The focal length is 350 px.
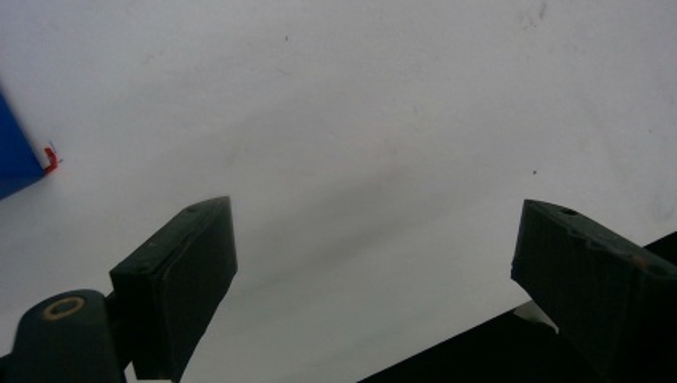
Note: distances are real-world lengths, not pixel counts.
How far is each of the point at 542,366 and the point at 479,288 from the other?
0.052m

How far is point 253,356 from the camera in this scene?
6.19 inches

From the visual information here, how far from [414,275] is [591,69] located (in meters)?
0.122

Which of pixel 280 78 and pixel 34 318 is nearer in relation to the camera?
pixel 34 318

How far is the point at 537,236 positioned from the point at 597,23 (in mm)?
129

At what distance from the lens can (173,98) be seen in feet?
0.480

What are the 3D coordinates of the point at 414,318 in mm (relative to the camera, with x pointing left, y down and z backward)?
(-35, 58, -159)

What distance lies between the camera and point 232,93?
147mm

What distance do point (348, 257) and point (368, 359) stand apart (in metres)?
0.049

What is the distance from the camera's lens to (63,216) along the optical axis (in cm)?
14.8

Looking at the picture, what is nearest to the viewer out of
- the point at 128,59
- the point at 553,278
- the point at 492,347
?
the point at 553,278

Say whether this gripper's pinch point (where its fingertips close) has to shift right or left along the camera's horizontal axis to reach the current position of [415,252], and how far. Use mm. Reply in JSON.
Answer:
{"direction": "right", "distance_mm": 25}

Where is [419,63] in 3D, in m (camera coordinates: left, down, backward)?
(-0.035, -0.056, -0.150)

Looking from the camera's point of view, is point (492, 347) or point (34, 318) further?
point (492, 347)

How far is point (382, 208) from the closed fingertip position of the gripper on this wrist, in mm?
42

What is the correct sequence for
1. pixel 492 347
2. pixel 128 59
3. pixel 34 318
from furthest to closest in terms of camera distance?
pixel 492 347 → pixel 128 59 → pixel 34 318

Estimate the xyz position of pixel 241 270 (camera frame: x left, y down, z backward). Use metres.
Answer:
(0.043, 0.035, -0.154)

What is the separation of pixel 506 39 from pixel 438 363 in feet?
0.497

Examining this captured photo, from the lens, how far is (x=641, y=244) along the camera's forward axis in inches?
6.37

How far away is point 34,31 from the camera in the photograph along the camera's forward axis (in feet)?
0.464

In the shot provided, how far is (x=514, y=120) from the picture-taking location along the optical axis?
0.154 meters

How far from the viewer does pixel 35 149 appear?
0.473ft

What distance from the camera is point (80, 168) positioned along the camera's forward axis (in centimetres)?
14.7

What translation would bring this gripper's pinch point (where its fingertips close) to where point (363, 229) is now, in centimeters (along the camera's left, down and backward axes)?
(-0.1, 0.9, -4.2)

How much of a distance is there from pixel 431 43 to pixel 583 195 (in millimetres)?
98

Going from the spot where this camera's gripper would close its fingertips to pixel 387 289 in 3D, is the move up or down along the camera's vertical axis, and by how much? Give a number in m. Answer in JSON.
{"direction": "down", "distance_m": 0.037}
